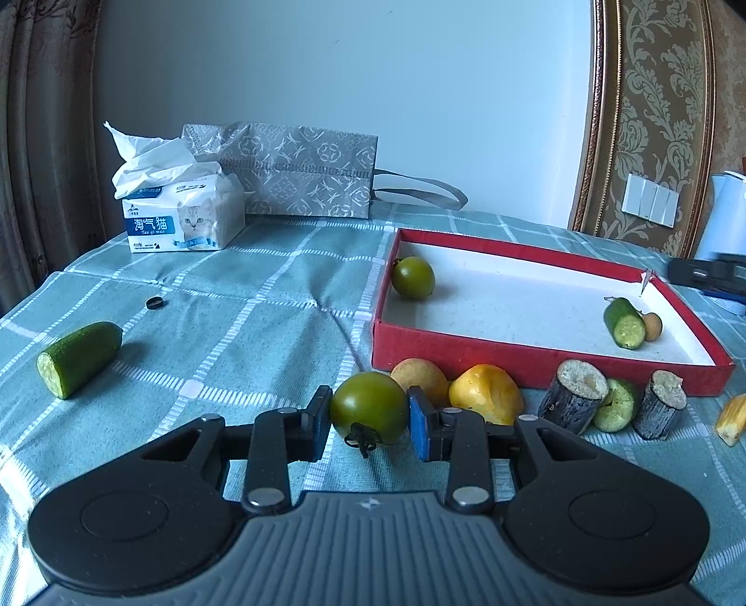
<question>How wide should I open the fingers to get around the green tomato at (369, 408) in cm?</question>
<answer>The green tomato at (369, 408): about 3.0 centimeters.</answer>
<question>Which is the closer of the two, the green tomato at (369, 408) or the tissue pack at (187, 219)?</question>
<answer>The green tomato, it seems.</answer>
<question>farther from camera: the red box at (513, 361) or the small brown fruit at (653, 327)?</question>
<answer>The small brown fruit is farther.</answer>
